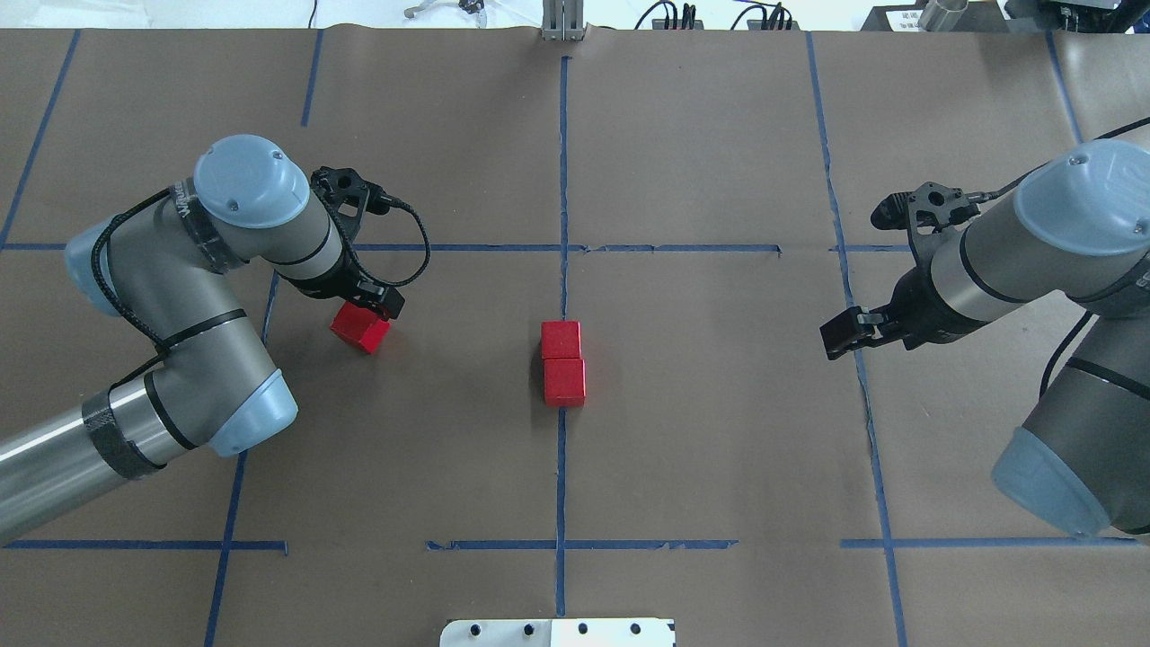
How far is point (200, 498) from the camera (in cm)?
76.7
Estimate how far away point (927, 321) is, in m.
0.54
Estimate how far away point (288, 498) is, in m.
0.77
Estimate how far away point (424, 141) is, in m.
0.96
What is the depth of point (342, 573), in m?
0.74
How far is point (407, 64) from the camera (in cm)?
101.7
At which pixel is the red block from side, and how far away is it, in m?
(564, 378), 0.779 m
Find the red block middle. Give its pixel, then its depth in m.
(560, 338), 0.794 m
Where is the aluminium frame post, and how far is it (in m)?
(562, 20), 0.992 m
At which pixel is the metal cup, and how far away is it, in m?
(937, 15), 1.078 m
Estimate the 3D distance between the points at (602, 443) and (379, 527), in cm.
29.0
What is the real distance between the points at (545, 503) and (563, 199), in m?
0.43
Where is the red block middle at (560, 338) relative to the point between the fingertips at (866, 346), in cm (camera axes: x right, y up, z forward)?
-34.0, 0.6, 10.3
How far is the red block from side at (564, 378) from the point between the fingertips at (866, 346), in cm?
34.8
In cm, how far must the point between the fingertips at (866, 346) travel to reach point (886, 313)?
11.2
